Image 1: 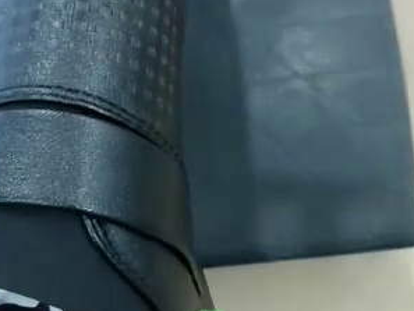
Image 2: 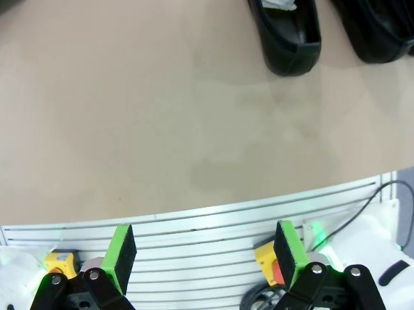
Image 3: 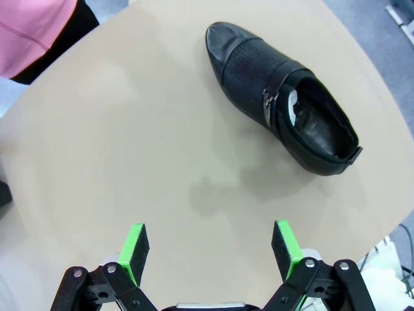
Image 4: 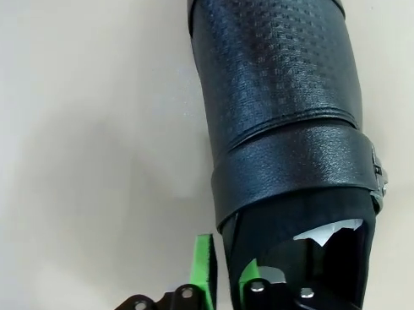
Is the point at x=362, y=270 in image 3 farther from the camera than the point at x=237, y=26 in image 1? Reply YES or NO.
YES
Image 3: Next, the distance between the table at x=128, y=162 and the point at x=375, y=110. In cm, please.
Around 40.7 centimeters
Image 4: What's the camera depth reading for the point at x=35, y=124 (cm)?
Around 18.6 centimeters
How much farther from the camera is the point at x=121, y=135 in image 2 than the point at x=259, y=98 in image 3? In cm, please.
8.7 centimeters
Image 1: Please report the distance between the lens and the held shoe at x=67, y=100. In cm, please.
Around 11.5 centimeters
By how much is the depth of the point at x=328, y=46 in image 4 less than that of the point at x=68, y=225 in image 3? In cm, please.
23.0 centimeters
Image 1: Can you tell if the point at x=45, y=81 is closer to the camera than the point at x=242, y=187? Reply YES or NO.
YES
